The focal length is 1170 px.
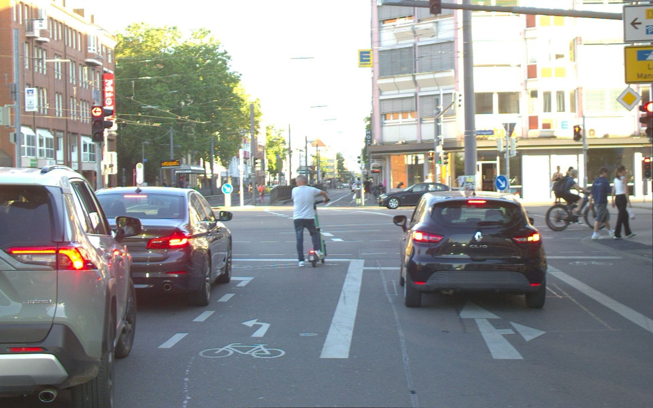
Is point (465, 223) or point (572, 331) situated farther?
point (465, 223)

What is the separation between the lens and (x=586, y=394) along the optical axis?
28.8ft

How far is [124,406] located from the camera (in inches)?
329

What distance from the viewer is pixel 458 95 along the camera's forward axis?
69.2 metres

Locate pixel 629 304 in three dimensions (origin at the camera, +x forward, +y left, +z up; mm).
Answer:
(15205, -3982, -1350)

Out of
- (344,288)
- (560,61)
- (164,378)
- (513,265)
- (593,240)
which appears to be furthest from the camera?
(560,61)

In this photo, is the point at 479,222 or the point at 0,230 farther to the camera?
the point at 479,222

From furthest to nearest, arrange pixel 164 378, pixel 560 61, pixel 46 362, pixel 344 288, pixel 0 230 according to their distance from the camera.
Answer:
pixel 560 61, pixel 344 288, pixel 164 378, pixel 0 230, pixel 46 362

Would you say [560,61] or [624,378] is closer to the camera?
[624,378]

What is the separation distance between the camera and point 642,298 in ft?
52.4

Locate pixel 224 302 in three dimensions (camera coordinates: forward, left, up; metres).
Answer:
(15.28, 1.31, -1.34)

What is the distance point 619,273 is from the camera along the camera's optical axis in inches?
779

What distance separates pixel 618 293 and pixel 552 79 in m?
53.7

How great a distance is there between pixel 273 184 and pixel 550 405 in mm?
59370

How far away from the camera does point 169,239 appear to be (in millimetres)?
13525

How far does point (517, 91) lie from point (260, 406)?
2447 inches

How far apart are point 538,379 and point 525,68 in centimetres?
6144

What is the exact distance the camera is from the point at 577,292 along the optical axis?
1678cm

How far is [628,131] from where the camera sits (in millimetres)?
69336

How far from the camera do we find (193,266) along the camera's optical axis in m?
13.6

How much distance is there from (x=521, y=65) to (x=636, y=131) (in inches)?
308

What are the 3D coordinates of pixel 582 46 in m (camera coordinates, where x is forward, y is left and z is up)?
(71.13, -15.76, 9.33)

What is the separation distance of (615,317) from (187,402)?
7.04 m
